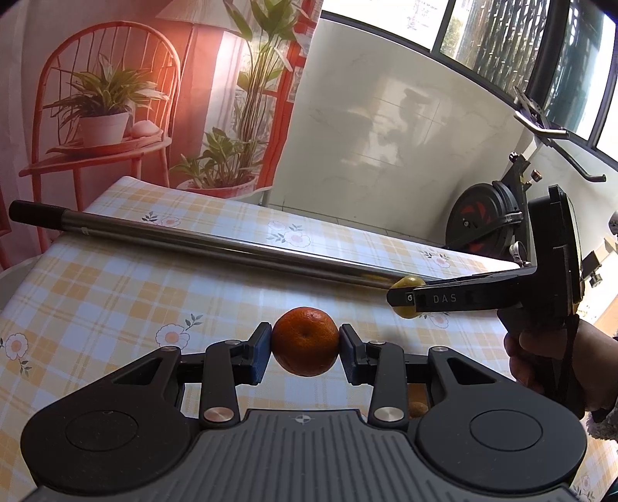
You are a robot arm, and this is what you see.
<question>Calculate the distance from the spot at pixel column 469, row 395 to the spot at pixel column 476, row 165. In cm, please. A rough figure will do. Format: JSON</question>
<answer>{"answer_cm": 170}</answer>
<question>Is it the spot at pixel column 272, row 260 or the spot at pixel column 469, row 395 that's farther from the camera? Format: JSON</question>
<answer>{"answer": "spot at pixel column 272, row 260"}</answer>
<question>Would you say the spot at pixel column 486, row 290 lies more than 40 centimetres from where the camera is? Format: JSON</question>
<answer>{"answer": false}</answer>
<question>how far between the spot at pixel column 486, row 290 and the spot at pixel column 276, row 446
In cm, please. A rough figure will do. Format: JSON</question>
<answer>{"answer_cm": 19}</answer>
